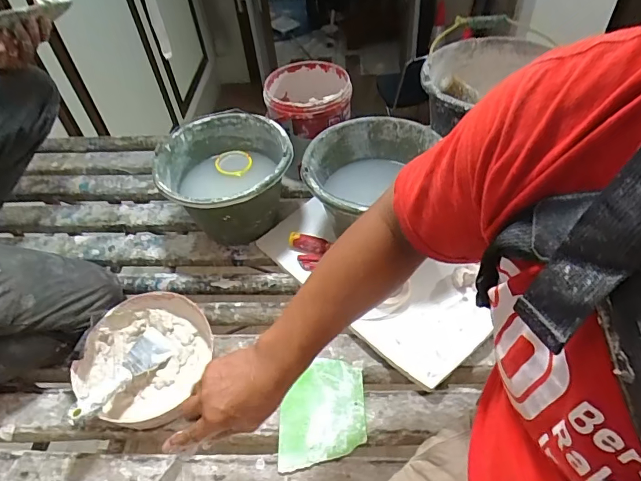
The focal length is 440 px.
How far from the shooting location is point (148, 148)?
42.60 inches

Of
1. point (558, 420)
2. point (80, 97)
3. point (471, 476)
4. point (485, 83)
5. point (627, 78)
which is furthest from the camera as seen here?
point (80, 97)

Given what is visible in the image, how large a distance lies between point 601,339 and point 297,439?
49.5 centimetres

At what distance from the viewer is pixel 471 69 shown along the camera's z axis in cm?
88.3

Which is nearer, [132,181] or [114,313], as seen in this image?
[114,313]

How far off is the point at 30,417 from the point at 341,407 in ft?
1.559

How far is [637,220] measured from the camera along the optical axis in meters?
0.205

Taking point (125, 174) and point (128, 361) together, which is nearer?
point (128, 361)

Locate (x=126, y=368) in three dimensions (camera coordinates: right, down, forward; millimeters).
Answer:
(-291, 192, 668)

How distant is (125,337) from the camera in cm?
73.7

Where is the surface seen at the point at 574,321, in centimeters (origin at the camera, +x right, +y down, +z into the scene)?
(13.4, 4.2, 23.3)

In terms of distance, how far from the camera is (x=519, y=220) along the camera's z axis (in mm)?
275

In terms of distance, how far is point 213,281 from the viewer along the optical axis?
0.806 m

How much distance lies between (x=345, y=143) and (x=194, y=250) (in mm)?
348

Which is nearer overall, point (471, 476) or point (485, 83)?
point (471, 476)

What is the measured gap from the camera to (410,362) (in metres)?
0.672

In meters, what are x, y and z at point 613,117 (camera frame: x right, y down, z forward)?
(0.150, -0.063, 0.227)

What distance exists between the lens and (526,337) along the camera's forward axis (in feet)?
0.940

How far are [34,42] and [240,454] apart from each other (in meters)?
0.705

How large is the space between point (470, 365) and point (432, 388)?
76 millimetres

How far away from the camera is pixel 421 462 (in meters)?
0.482

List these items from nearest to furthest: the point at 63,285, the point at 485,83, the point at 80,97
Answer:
the point at 63,285, the point at 485,83, the point at 80,97

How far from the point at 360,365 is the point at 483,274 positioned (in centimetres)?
41.3
